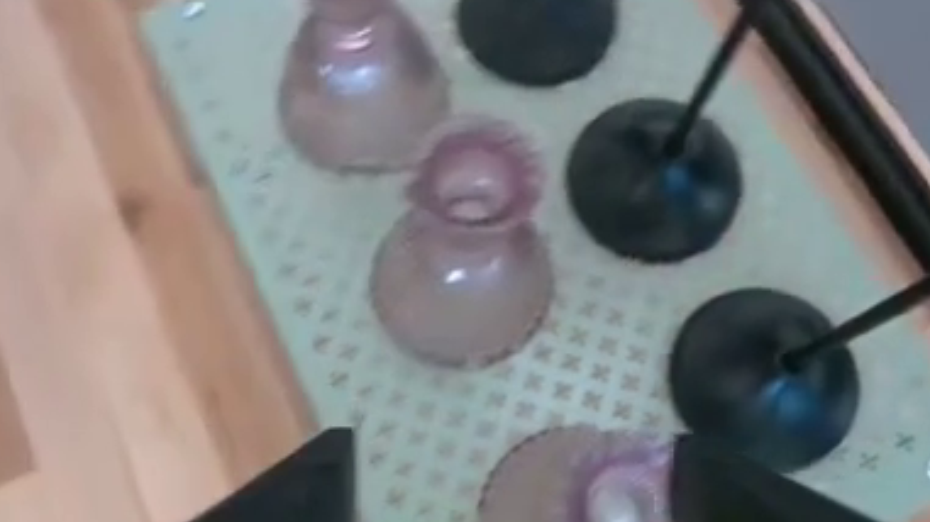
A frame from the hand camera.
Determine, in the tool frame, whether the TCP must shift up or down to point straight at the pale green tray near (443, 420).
Down.
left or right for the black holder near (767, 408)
Right.
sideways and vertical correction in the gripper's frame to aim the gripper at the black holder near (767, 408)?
Right 0.103 meters, down 0.067 meters.
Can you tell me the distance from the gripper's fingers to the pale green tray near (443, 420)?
About 0.181 meters.
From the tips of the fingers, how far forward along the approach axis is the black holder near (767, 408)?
About 0.157 meters.
